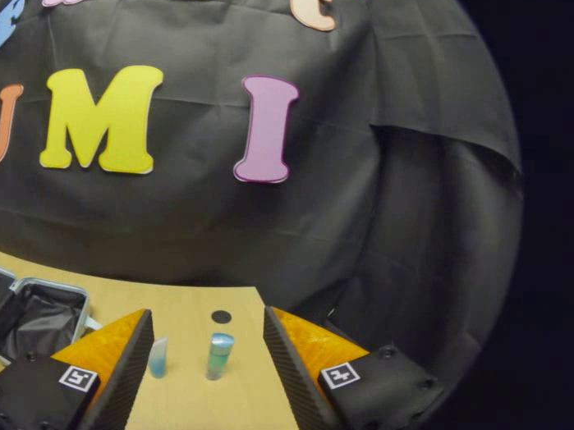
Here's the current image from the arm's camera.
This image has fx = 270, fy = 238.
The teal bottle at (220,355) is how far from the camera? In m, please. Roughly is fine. The depth is 0.42m.
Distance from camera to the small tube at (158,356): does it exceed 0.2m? Yes
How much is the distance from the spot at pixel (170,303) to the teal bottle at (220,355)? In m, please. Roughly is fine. They're about 0.35m apart.
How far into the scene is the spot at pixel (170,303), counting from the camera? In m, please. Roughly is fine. That's 0.69m.
